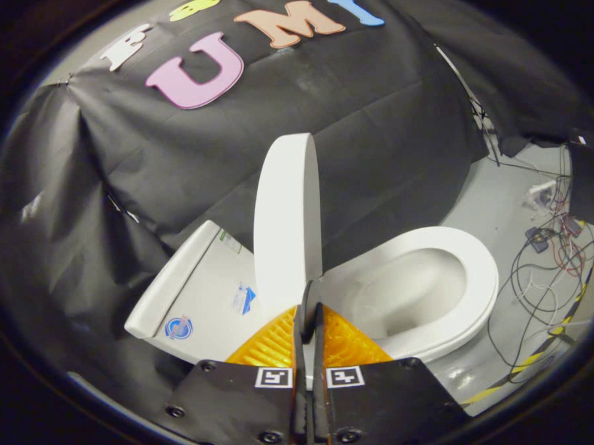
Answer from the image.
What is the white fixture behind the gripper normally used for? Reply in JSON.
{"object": "toilet", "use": "disposing of human waste by flushing it away"}

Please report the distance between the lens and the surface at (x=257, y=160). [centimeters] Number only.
63.2

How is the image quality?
The middle is fairly clear and well lit, but the wide-angle lens bends the scene and leaves the corners dark.

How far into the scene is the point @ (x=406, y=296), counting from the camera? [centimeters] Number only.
43.0

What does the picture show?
A fisheye view from a gripper shows a white toilet with its lid up in front of a black sheet with colourful letters on it, and loose cables on a grey floor to the right.

